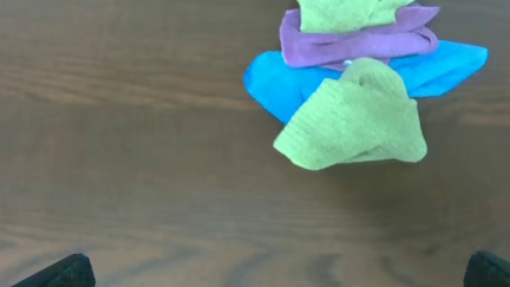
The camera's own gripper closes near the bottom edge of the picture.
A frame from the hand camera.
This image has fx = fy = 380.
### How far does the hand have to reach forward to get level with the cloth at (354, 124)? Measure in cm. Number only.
31.0

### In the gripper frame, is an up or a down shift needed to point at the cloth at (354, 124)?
down

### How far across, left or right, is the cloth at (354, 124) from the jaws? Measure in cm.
8.4 right

